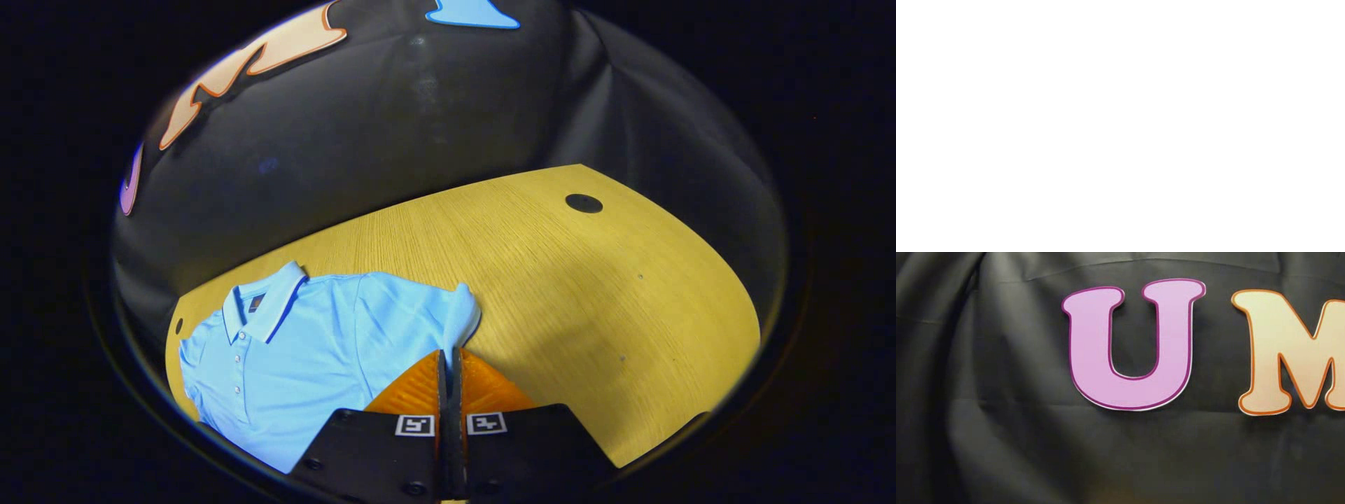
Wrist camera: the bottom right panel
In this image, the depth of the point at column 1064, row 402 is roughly 54.9cm.
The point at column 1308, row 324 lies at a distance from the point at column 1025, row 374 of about 67.0cm.
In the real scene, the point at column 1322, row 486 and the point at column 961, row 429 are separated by 94.9cm, point to point.
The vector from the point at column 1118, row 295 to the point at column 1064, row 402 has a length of 29.4cm.
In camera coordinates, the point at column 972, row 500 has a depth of 56.9cm.
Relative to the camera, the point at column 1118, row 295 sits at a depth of 53.3cm.
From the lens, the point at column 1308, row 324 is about 40.9cm away.
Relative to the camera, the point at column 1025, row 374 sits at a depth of 59.0cm.
